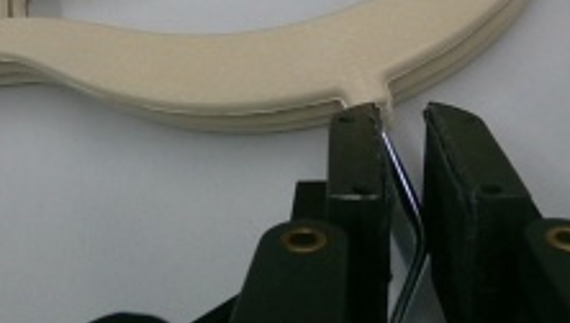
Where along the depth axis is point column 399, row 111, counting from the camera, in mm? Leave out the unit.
111
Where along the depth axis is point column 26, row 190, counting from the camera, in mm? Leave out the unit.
126
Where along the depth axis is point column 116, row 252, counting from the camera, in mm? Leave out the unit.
117
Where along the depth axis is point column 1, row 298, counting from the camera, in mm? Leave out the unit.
117
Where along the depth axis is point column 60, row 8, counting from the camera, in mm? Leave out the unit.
147
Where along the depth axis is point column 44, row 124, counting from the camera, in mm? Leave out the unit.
132
